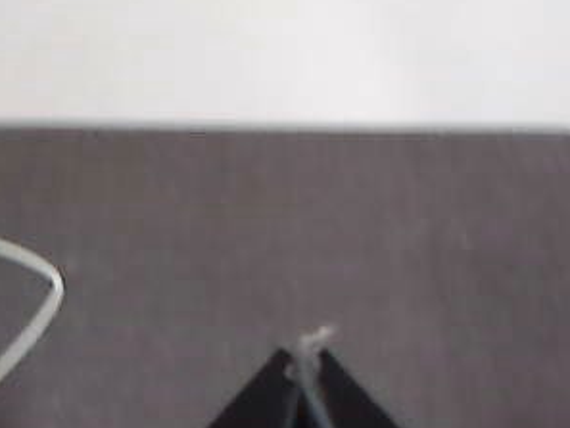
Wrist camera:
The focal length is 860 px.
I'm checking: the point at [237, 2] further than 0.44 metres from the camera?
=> yes
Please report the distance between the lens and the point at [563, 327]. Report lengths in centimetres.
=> 74.4 centimetres from the camera.
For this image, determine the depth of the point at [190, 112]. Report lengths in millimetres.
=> About 877 millimetres.
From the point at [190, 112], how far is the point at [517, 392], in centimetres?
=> roughly 41.7 centimetres
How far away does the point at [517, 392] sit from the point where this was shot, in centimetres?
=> 69.4 centimetres or so.
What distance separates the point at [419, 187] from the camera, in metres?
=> 0.861 metres.
